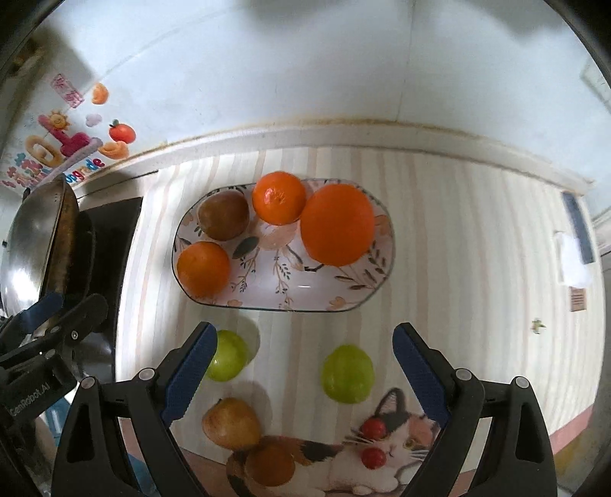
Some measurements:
What's the distance to the floral oval plate at (x=306, y=294) from the camera position?
=> 26.1 cm
What is the depth value of the yellow-brown fruit at (x=231, y=423)?
=> 19.1 cm
Tell me the distance between the camera and the brownish fruit at (x=223, y=216).
=> 24.8 cm
